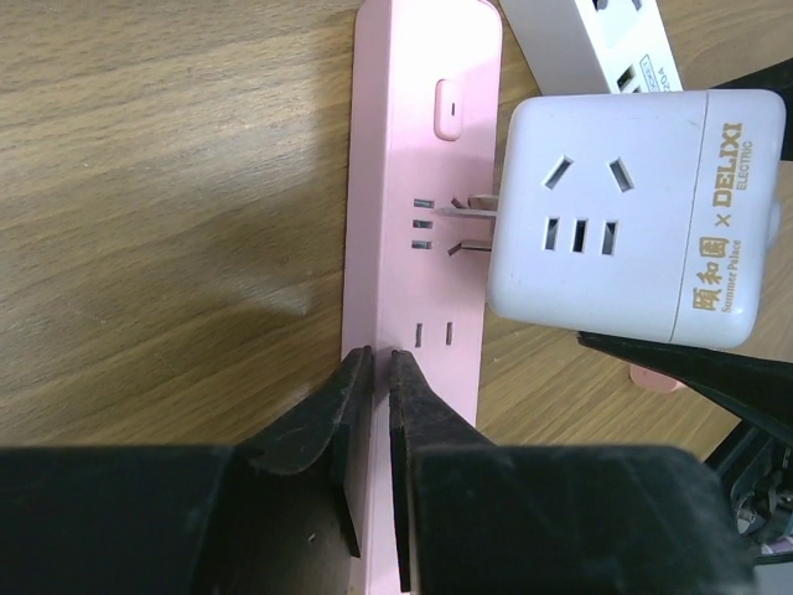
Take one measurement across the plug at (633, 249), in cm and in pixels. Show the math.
Actual span ≈ 5.4 cm
Edge pixels: (624, 336), (652, 93)
Apparent span = sqrt((652 - 624)^2 + (336 - 93)^2) = 245 px
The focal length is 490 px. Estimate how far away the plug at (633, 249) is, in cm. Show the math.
Depth = focal length * actual span / apparent span = 490 * 5.4 / 245 = 10.8 cm
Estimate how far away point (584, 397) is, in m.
0.253
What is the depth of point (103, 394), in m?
0.131
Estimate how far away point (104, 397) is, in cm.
13.1
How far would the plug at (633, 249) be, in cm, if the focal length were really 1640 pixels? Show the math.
Depth = focal length * actual span / apparent span = 1640 * 5.4 / 245 = 36.1 cm
